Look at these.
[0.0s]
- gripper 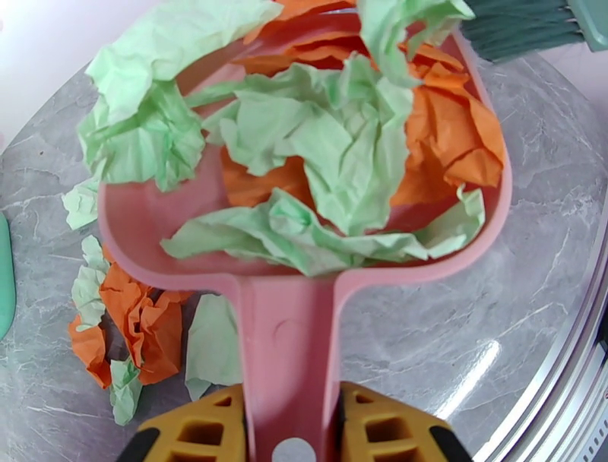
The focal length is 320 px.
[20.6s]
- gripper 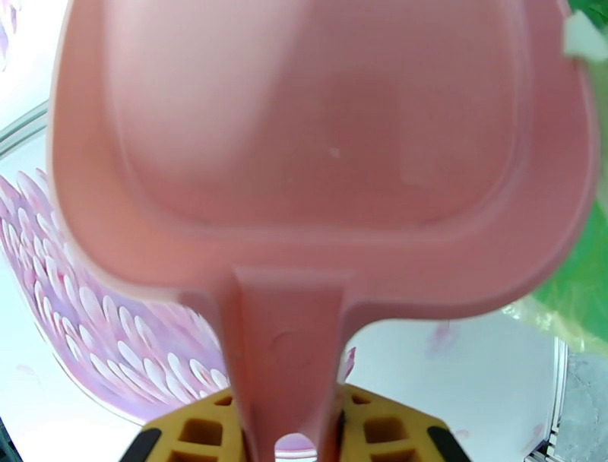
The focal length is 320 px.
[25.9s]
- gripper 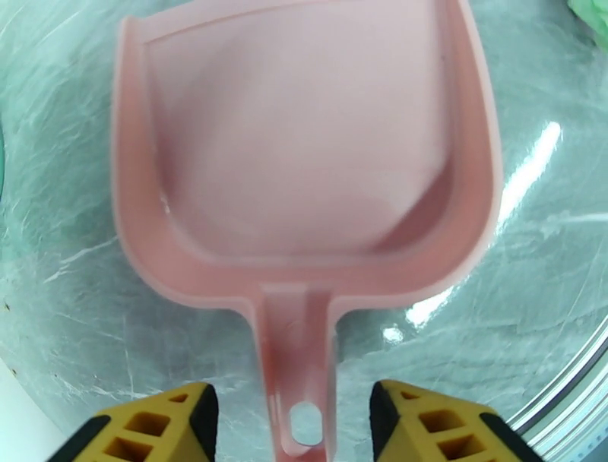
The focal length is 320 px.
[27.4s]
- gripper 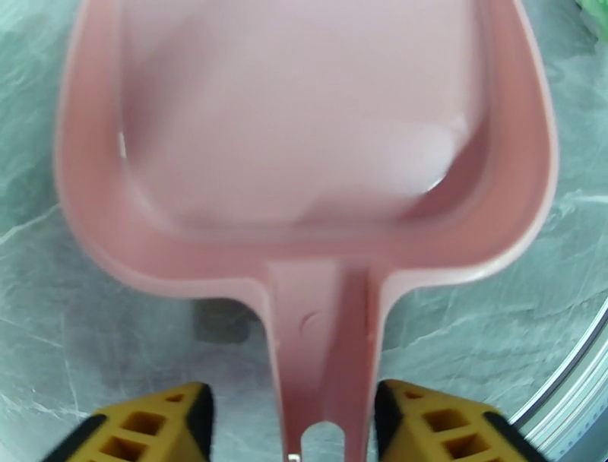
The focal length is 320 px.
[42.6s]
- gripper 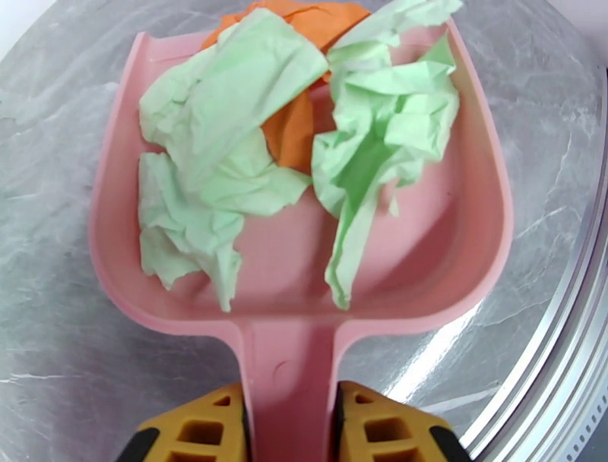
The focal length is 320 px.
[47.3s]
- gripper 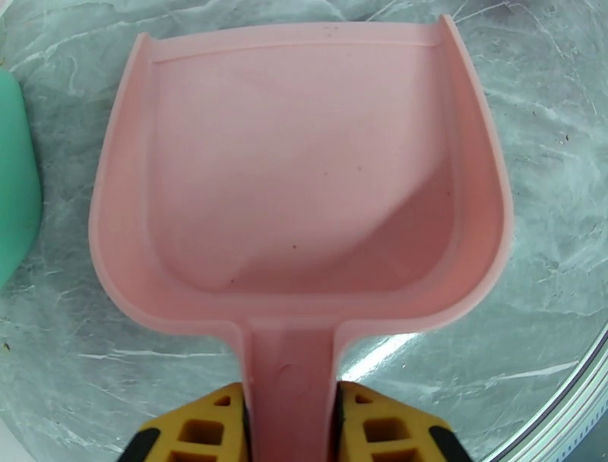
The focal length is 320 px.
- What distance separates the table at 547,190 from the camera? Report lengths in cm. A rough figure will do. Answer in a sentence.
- The depth of the table at 547,190 is 17 centimetres.
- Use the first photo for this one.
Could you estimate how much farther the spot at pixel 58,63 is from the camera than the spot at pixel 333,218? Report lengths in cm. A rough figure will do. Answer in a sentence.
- The depth of the spot at pixel 58,63 minus the depth of the spot at pixel 333,218 comes out to 25 centimetres.
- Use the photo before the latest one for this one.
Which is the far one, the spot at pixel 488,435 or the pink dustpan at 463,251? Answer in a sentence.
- Seen from the camera, of the spot at pixel 488,435 and the pink dustpan at 463,251 the further one is the spot at pixel 488,435.
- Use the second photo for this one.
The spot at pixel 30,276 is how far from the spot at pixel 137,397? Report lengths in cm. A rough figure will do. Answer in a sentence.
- The distance from the spot at pixel 137,397 to the spot at pixel 30,276 is 22 centimetres.
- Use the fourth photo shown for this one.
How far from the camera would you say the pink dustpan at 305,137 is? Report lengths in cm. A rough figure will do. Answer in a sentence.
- The distance between the lens and the pink dustpan at 305,137 is 9 centimetres.
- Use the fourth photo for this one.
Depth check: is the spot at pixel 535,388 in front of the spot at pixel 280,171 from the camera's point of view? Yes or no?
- No
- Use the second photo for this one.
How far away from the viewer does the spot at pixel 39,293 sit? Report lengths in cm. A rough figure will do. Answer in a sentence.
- From the lens, the spot at pixel 39,293 is about 30 centimetres away.
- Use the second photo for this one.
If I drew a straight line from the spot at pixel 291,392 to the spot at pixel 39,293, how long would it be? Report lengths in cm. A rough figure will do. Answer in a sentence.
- The 3D distance between the spot at pixel 291,392 and the spot at pixel 39,293 comes to 41 centimetres.
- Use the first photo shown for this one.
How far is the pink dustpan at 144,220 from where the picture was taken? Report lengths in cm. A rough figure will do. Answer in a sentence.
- The depth of the pink dustpan at 144,220 is 10 centimetres.
